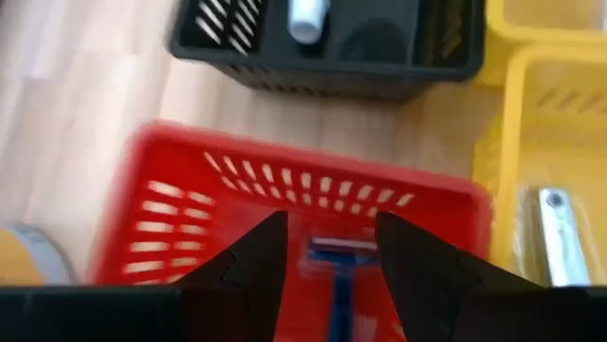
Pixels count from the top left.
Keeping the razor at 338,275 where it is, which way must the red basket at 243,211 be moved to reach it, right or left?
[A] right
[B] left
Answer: A
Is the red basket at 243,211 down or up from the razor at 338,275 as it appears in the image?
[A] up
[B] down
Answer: A
